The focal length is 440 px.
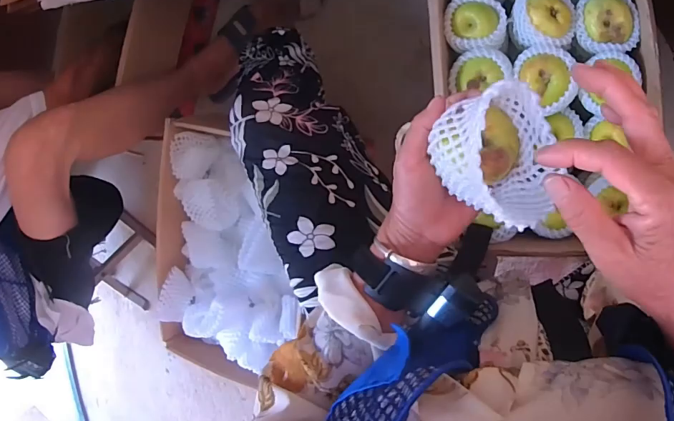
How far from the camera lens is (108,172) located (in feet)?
3.36

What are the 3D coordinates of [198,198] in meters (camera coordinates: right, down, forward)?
(-0.212, -0.017, 0.644)

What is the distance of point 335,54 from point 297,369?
659mm

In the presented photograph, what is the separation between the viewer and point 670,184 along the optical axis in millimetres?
168

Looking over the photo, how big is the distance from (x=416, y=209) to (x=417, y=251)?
0.03 meters

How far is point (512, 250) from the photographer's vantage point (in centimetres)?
48.9

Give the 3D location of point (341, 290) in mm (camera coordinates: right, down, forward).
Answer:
(2, 62, 337)

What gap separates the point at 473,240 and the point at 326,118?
0.23m

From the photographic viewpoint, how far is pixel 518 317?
0.34m

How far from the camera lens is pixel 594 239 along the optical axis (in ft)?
0.65

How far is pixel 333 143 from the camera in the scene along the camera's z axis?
50.8 cm

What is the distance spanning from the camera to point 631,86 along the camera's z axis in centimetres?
19.3

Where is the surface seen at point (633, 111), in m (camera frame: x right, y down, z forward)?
(0.151, -0.053, 0.186)

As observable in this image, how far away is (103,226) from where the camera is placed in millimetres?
753

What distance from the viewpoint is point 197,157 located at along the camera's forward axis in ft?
2.21
